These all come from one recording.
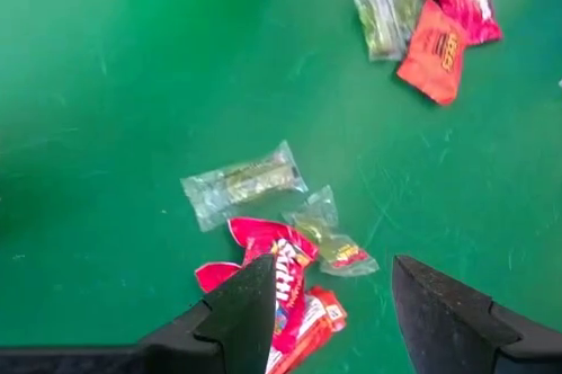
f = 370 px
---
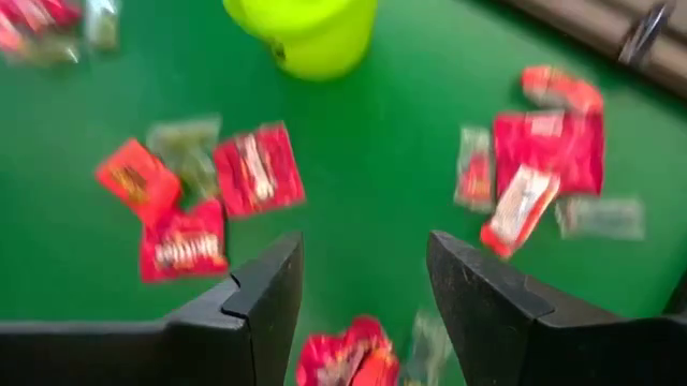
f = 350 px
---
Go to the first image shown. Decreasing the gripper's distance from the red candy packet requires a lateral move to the right.
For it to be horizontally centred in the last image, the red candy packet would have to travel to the right.
